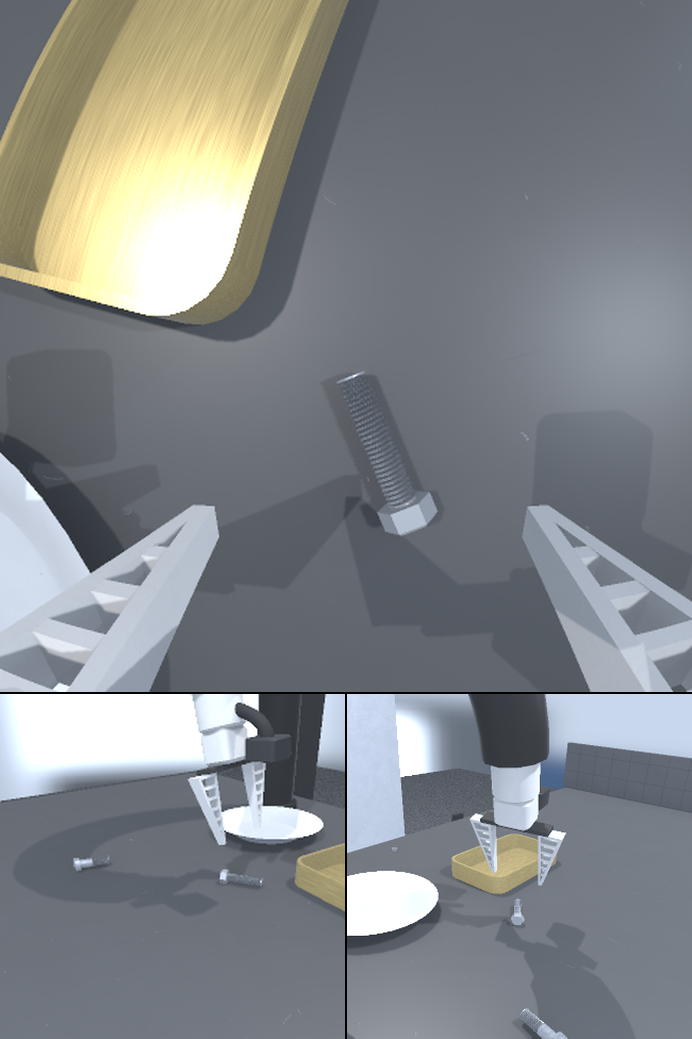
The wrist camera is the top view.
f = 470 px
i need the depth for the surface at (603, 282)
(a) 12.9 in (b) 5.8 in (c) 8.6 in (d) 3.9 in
(b)

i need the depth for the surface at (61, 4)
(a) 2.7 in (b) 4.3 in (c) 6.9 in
(c)

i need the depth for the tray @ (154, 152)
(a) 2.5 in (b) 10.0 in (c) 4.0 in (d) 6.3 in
(d)

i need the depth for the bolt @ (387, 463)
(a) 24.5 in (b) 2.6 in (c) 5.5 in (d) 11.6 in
(c)

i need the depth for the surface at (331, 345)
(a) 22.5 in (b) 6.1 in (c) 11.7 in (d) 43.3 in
(b)

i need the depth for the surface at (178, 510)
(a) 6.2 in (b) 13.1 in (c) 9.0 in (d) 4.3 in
(a)

